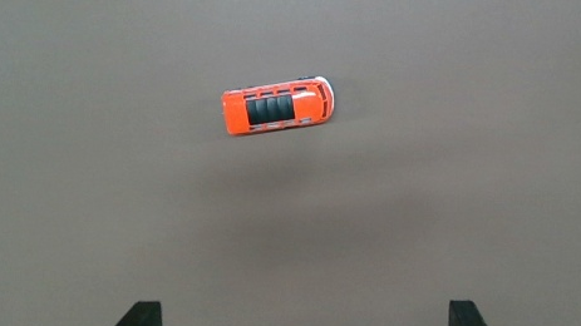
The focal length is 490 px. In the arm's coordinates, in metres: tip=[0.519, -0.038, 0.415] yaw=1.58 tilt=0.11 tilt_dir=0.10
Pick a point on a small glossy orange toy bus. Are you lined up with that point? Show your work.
Small glossy orange toy bus: pixel (301, 102)
Where the gripper would land: (325, 114)
Gap right in the image ≈ -0.024 m
Gap up in the image ≈ 0.016 m
Image right, in the arm's axes = (cos(yaw), sin(yaw)) = (cos(1.58), sin(1.58)) = (-0.009, 1.000)
Image up, in the arm's axes = (-sin(yaw), cos(yaw)) = (-1.000, -0.009)
Move = gap right × image right + gap up × image up = -0.024 × (-0.009, 1.000) + 0.016 × (-1.000, -0.009) = (-0.016, -0.024) m
New position = tip + move = (0.519, -0.038) + (-0.016, -0.024) = (0.503, -0.062) m
Length of the move = √((-0.016)² + (-0.024)²) = 0.029 m
Lined up (within 0.02 m)? 0.029 ≥ 0.02, so no
